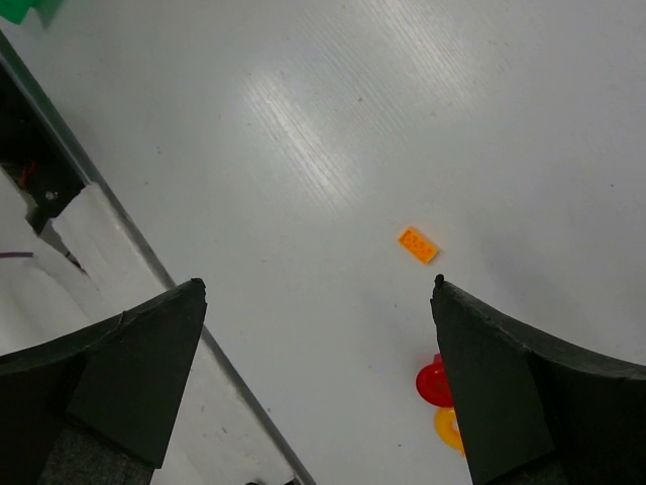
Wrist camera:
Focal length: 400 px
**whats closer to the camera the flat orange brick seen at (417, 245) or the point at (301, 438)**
The flat orange brick seen at (417, 245).

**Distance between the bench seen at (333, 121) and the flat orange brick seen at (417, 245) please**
13.1 centimetres.

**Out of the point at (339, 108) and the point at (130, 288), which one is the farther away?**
The point at (130, 288).

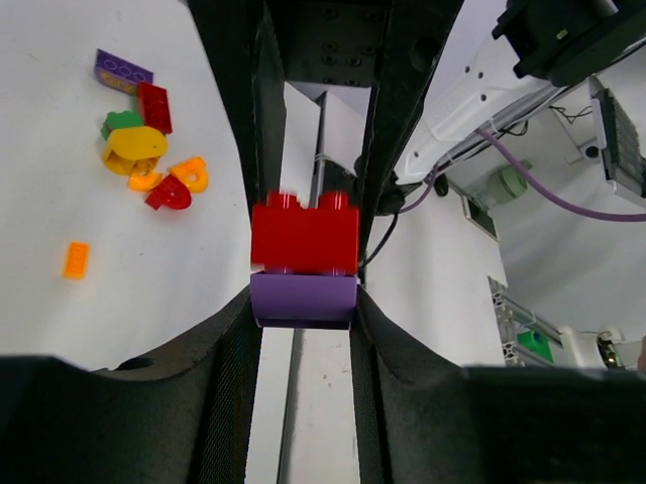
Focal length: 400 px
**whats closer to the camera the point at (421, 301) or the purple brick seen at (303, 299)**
The purple brick seen at (303, 299).

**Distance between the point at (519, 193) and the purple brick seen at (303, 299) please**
105.7 centimetres.

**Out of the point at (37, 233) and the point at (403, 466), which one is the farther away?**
The point at (37, 233).

